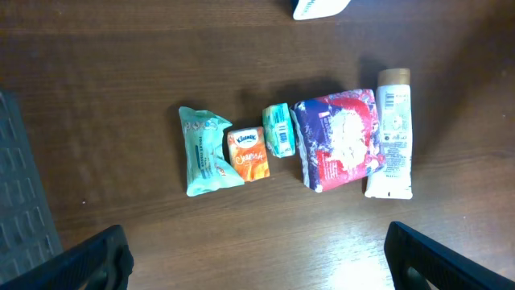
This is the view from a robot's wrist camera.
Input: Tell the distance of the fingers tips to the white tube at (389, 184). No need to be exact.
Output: I estimate 404 millimeters.
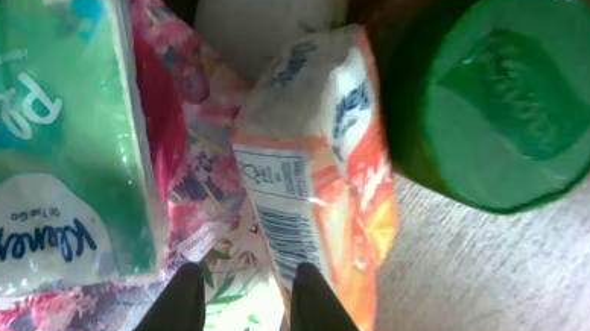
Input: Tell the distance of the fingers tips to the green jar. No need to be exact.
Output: I estimate 93 millimeters.
